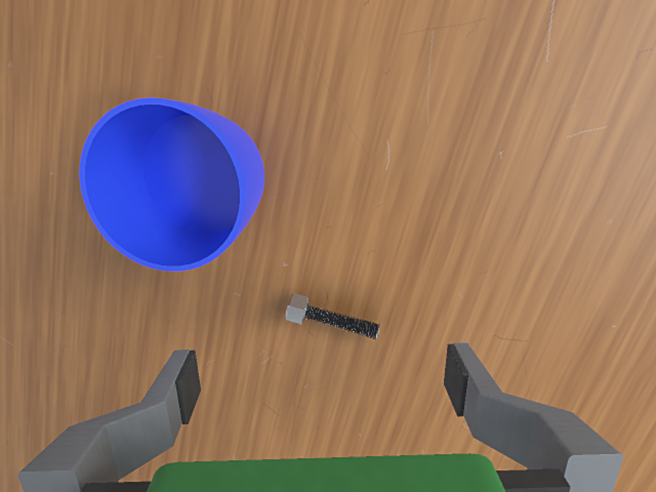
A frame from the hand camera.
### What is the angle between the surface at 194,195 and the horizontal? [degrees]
about 0 deg

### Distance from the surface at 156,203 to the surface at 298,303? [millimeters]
about 77 millimetres

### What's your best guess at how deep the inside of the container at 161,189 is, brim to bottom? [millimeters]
about 34 millimetres

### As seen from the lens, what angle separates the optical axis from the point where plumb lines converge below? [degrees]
about 18 deg

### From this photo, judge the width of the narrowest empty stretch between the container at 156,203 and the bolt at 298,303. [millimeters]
about 38 millimetres

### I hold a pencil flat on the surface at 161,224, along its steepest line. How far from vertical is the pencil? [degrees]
about 8 deg

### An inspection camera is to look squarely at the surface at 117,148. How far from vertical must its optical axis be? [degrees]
about 85 deg

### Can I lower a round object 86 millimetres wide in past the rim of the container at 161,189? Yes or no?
no

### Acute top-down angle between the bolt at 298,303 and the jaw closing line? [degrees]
about 15 deg

